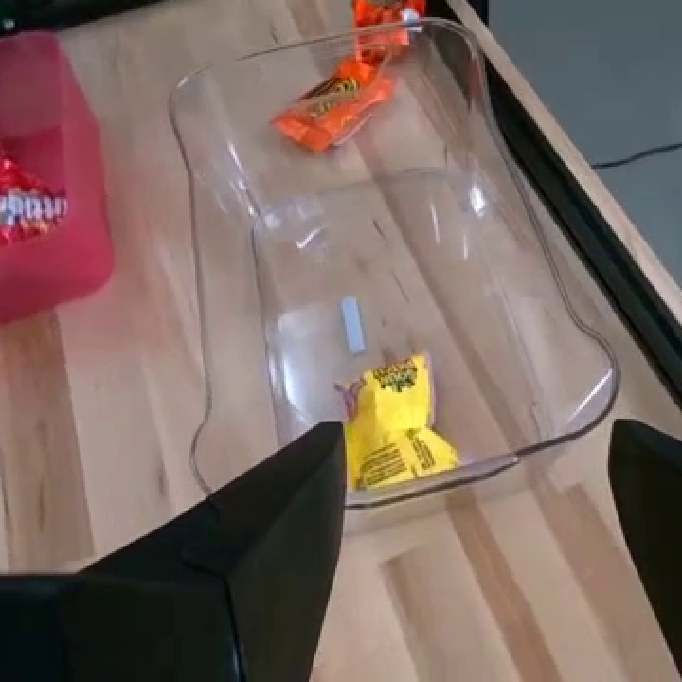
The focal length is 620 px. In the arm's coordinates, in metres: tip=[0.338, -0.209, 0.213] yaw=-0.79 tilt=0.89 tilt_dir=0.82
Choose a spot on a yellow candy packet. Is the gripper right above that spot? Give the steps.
Yellow candy packet: pixel (398, 453)
Spot straight below the gripper: (471, 607)
Offset right in the image ≈ -0.035 m
Offset up in the image ≈ 0.068 m
Image right, in the arm's axes = (cos(yaw), sin(yaw)) = (cos(-0.79), sin(-0.79)) = (0.704, -0.710)
Image up, in the arm's axes = (-sin(yaw), cos(yaw)) = (0.710, 0.704)
Move = offset right * image right + offset up * image up = -0.035 * (0.704, -0.710) + 0.068 * (0.710, 0.704) = (0.024, 0.073) m
Goal = tip + move = (0.338, -0.209) + (0.024, 0.073) = (0.362, -0.136) m
Length of the move = sqrt(0.024^2 + 0.073^2) = 0.077 m
Lined up (within 0.02 m)? 0.077 >= 0.02, so no
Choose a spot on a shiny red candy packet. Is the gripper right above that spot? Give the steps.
Shiny red candy packet: pixel (6, 207)
Spot straight below the gripper: (471, 607)
Offset right in the image ≈ -0.290 m
Offset up in the image ≈ 0.231 m
Image right, in the arm's axes = (cos(yaw), sin(yaw)) = (cos(-0.79), sin(-0.79)) = (0.704, -0.710)
Image up, in the arm's axes = (-sin(yaw), cos(yaw)) = (0.710, 0.704)
Move = offset right * image right + offset up * image up = -0.290 * (0.704, -0.710) + 0.231 * (0.710, 0.704) = (-0.040, 0.369) m
Goal = tip + move = (0.338, -0.209) + (-0.040, 0.369) = (0.298, 0.160) m
Length of the move = sqrt((-0.040)^2 + 0.369^2) = 0.371 m
Lined up (within 0.02 m)? 0.371 >= 0.02, so no
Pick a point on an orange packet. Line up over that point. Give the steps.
Orange packet: pixel (323, 122)
Spot straight below the gripper: (471, 607)
Offset right in the image ≈ -0.096 m
Offset up in the image ≈ 0.316 m
Image right, in the arm's axes = (cos(yaw), sin(yaw)) = (cos(-0.79), sin(-0.79)) = (0.704, -0.710)
Image up, in the arm's axes = (-sin(yaw), cos(yaw)) = (0.710, 0.704)
Move = offset right * image right + offset up * image up = -0.096 * (0.704, -0.710) + 0.316 * (0.710, 0.704) = (0.157, 0.291) m
Goal = tip + move = (0.338, -0.209) + (0.157, 0.291) = (0.495, 0.082) m
Length of the move = sqrt(0.157^2 + 0.291^2) = 0.331 m
Already lined up (within 0.02 m)? 0.331 >= 0.02, so no
